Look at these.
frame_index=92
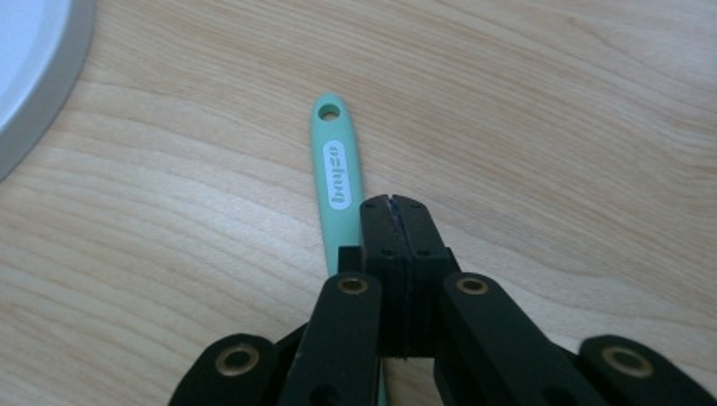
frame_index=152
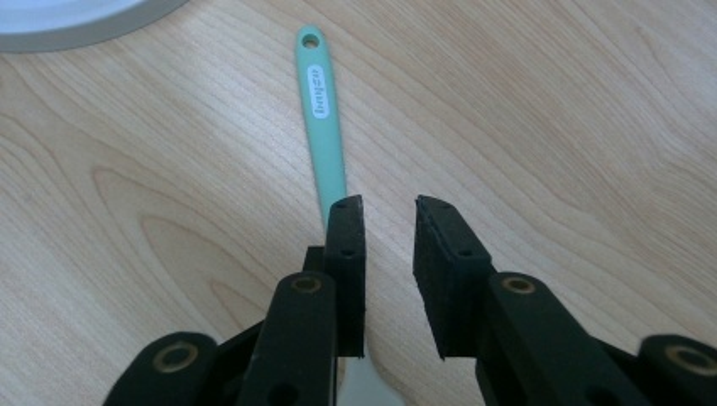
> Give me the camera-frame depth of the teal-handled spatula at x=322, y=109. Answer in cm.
15.6
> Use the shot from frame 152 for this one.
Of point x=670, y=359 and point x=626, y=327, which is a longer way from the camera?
point x=626, y=327
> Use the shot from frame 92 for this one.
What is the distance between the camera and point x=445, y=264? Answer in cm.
7.7
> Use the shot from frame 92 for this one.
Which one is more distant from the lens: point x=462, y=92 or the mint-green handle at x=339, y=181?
point x=462, y=92
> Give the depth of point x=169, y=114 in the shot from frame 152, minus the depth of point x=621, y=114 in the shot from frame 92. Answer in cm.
2.8
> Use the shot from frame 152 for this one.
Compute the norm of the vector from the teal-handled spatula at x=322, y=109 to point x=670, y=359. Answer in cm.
13.4
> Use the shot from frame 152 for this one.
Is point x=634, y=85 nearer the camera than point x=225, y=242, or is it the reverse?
point x=225, y=242
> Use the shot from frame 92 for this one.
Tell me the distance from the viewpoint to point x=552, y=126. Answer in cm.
12.8
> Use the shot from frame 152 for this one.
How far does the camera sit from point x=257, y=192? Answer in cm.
15.5
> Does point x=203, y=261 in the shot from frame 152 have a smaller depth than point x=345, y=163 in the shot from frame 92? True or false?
False.
